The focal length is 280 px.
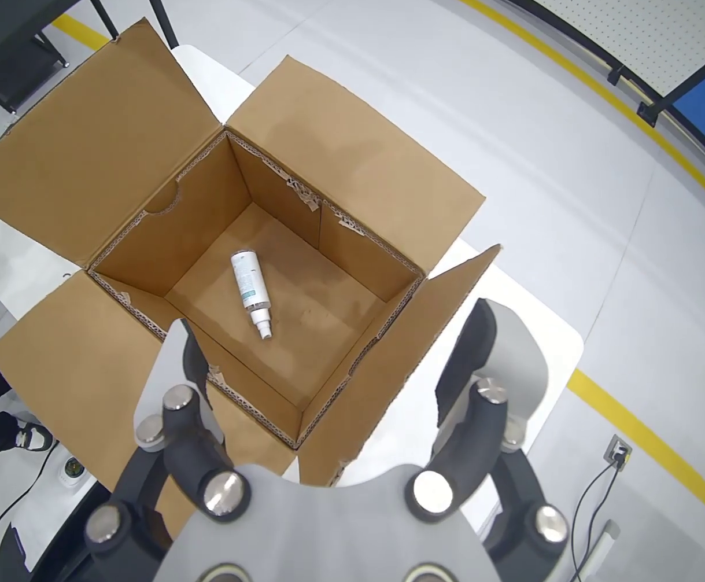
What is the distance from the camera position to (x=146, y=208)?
0.985ft

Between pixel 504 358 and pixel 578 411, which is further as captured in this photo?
pixel 578 411

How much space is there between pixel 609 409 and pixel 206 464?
1.585 meters

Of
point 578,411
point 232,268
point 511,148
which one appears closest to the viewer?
point 232,268

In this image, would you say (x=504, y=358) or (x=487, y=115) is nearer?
(x=504, y=358)

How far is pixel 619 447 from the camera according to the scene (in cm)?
108.1

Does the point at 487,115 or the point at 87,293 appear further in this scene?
the point at 487,115

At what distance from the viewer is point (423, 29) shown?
149.6cm

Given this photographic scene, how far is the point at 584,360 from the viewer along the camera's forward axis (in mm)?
1155

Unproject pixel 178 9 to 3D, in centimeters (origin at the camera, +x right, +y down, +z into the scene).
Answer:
(-90.9, -148.1, 131.0)

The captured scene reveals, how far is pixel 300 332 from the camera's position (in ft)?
1.441

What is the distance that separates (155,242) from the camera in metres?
0.341

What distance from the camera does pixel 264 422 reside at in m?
0.282

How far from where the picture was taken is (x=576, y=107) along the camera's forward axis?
1.504 metres

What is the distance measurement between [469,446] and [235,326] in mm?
418

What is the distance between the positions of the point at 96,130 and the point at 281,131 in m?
0.183

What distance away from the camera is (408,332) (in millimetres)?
254

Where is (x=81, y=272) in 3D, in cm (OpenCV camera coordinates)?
(-28.1, -1.8, 26.9)

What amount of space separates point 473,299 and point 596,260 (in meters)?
1.239

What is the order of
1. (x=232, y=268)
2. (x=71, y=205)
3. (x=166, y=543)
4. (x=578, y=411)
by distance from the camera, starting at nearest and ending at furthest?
(x=166, y=543)
(x=71, y=205)
(x=232, y=268)
(x=578, y=411)

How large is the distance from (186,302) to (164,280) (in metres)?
0.047

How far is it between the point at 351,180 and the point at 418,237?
102 millimetres

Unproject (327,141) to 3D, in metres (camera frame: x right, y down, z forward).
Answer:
(-0.030, -0.173, 0.327)
